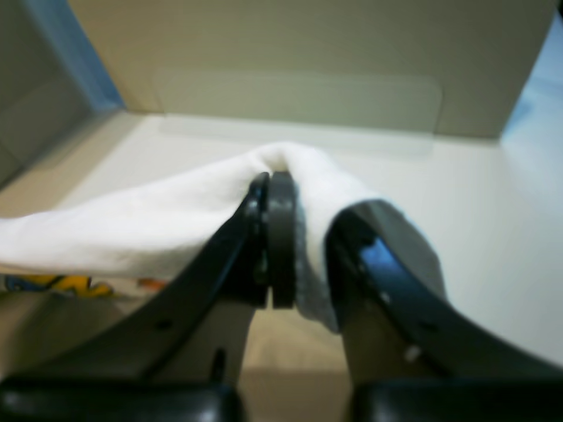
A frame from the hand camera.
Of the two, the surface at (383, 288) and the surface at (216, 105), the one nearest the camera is the surface at (383, 288).
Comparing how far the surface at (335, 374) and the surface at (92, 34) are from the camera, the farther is the surface at (92, 34).
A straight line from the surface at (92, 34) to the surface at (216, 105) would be 240 mm long.
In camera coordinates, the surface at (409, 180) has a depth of 485 mm.
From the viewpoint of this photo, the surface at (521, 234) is 400 mm away.
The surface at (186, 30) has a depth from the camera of 543 mm.
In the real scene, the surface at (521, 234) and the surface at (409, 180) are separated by 168 mm, point to point.
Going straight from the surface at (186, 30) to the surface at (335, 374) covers 555 mm.
